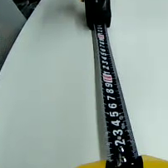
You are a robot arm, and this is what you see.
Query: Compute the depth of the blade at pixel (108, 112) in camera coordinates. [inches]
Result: Around 6.6 inches.
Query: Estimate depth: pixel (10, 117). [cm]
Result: Around 19.7 centimeters.
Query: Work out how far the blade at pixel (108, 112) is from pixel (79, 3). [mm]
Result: Around 347 millimeters.
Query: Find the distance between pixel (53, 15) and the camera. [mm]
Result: Around 392 millimeters.
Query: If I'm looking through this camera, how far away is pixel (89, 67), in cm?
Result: Around 23.2 centimeters.
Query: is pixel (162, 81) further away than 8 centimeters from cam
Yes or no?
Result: Yes.
